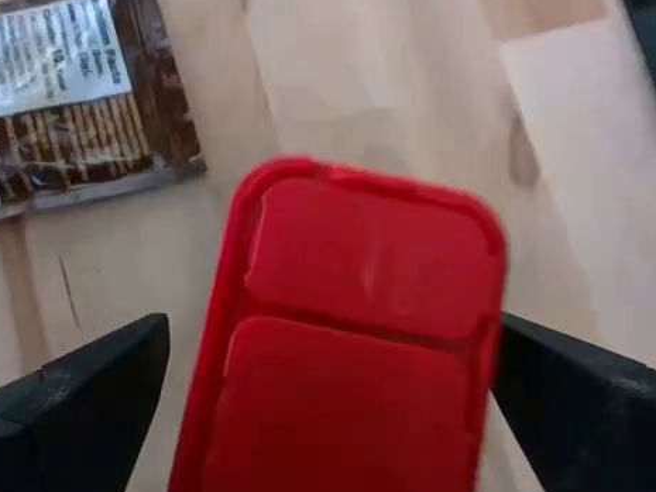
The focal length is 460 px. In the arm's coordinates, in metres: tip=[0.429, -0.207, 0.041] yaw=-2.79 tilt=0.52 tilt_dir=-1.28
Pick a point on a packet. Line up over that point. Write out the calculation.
Packet: at (6, 110)
Going straight down, the gripper lands at: (318, 329)
Gap right in the image ≈ -0.096 m
Gap up in the image ≈ 0.069 m
Image right, in the arm's axes = (cos(yaw), sin(yaw)) = (cos(-2.79), sin(-2.79)) = (-0.939, -0.344)
Image up, in the arm's axes = (-sin(yaw), cos(yaw)) = (0.344, -0.939)
Move = gap right * image right + gap up * image up = -0.096 * (-0.939, -0.344) + 0.069 * (0.344, -0.939) = (0.114, -0.032) m
Target = tip + move = (0.429, -0.207) + (0.114, -0.032) = (0.543, -0.239) m
Length of the move = sqrt(0.114^2 + (-0.032)^2) = 0.118 m
Lined up to begin with (within 0.02 m)? 0.118 >= 0.02, so no
